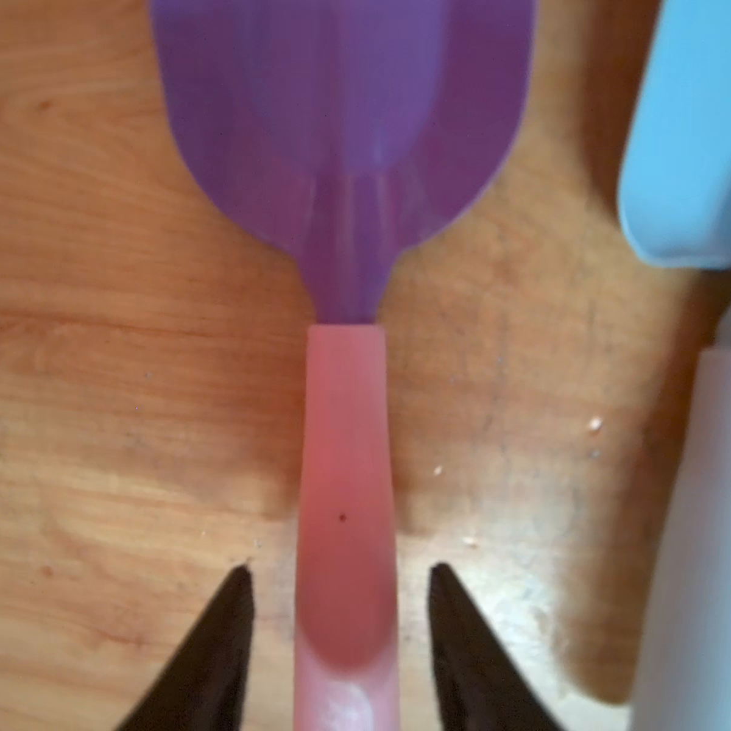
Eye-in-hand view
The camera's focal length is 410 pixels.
in gripper frame, up/down to the purple round-bladed shovel at (x=343, y=158) in inches?
up: 3.3
How far should the end effector advance along its axis to be level with the purple round-bladed shovel at (x=343, y=158) in inches?
1.4
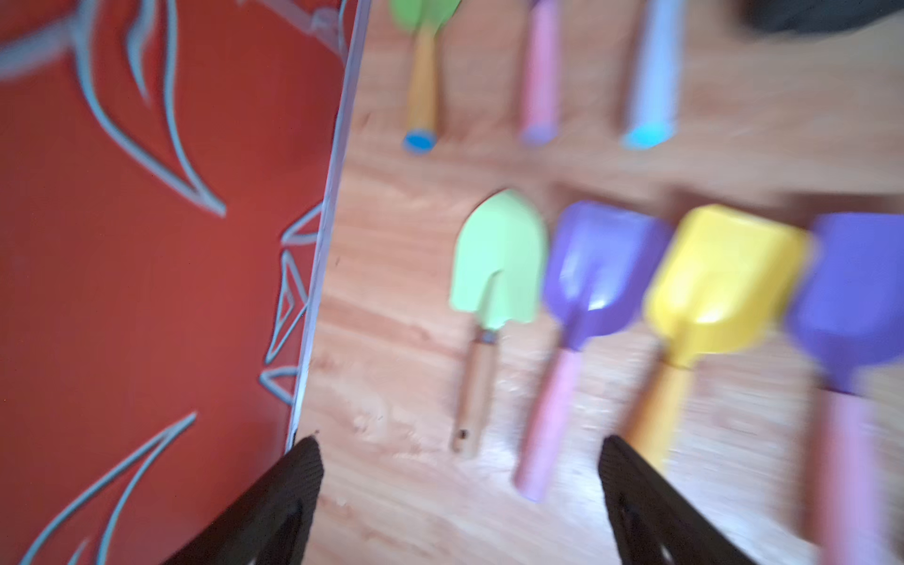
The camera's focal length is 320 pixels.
How far should the end effector advance along its axis to be level with the end shovel at (x=499, y=265) in inches?
6.9
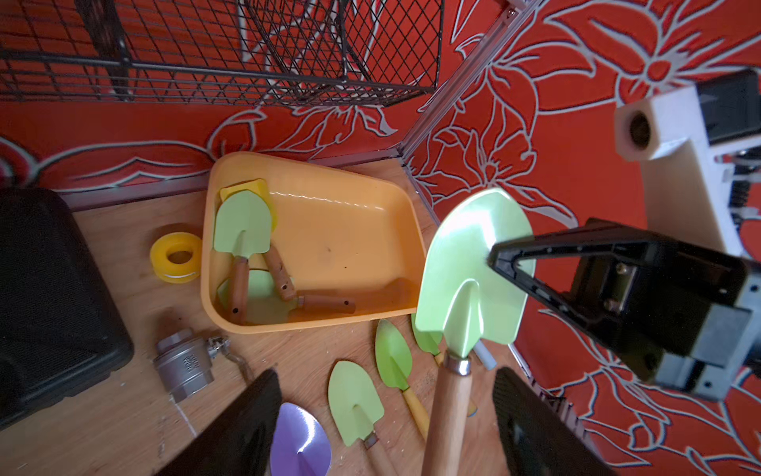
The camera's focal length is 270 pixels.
How far should the end effector advance along its axis to be level with the box at (x=341, y=246) in inches?
14.5
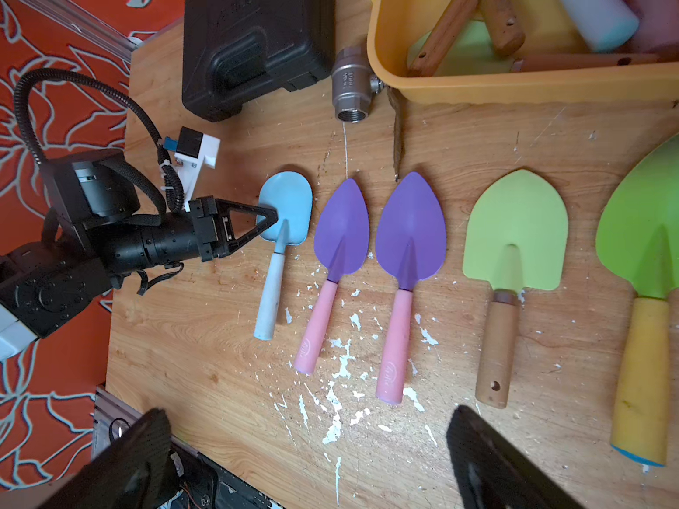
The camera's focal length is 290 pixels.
How far should the end effector advance along its axis to be level with the handle at (x=440, y=38) in inches?
10.4
